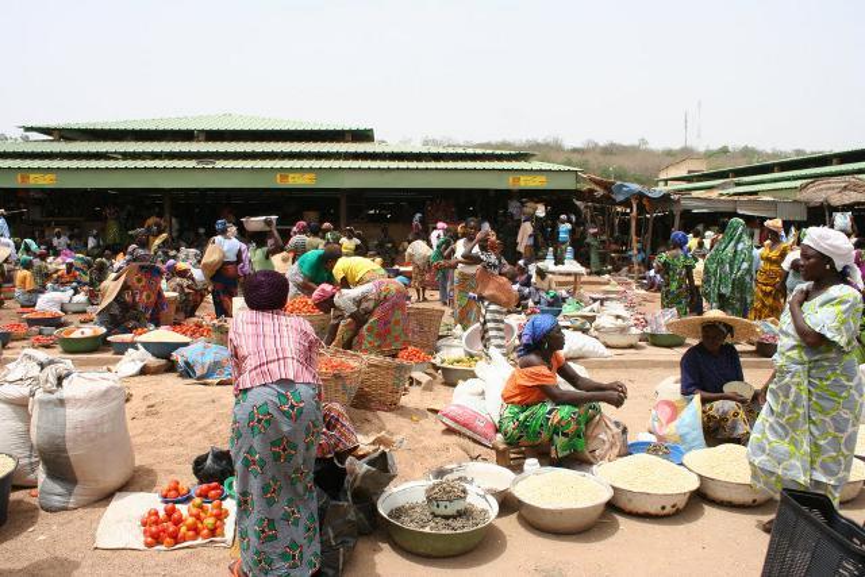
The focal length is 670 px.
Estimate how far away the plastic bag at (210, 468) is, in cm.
416.4
